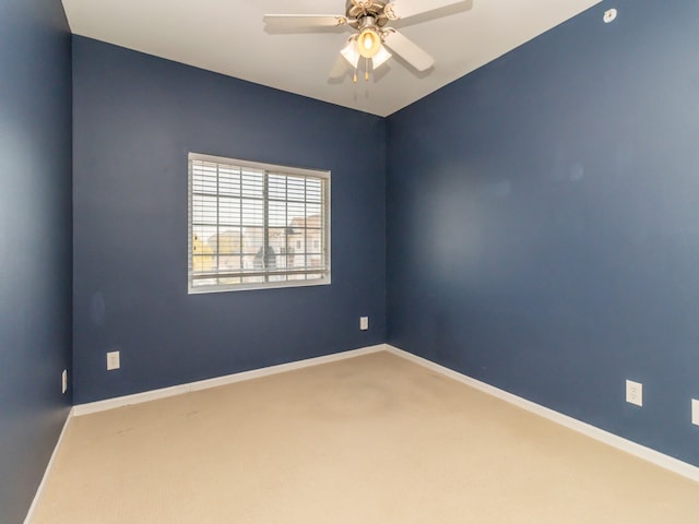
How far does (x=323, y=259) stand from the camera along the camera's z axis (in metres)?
3.58

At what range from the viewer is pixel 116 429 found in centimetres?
222

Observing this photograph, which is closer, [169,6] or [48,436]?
[48,436]

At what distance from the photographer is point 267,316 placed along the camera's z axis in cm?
321

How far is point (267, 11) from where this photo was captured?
7.14ft

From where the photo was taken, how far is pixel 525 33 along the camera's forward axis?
240cm

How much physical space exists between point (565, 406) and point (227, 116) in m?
3.43

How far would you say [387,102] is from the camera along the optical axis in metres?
3.51

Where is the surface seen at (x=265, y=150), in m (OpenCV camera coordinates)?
(-0.77, -1.04, 3.18)

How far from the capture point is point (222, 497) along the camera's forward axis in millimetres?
1612

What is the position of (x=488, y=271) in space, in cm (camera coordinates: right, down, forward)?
(114, 8, 281)

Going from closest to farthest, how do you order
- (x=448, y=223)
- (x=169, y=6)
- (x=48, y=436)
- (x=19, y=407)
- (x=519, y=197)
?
(x=19, y=407) < (x=48, y=436) < (x=169, y=6) < (x=519, y=197) < (x=448, y=223)

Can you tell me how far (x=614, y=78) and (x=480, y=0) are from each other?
93 centimetres

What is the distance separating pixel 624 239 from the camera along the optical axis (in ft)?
6.56

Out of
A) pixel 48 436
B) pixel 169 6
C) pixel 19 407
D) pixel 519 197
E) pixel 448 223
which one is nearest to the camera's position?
pixel 19 407

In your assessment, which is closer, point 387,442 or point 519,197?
point 387,442

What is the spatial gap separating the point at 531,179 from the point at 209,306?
8.94 feet

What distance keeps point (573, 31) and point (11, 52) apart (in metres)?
2.97

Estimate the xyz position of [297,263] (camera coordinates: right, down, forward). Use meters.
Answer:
(-0.52, 0.02, 3.43)

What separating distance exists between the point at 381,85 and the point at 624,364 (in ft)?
9.24

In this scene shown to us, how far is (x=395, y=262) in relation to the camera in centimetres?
380

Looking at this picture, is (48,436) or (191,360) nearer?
(48,436)

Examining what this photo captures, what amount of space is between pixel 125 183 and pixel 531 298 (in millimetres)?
3135
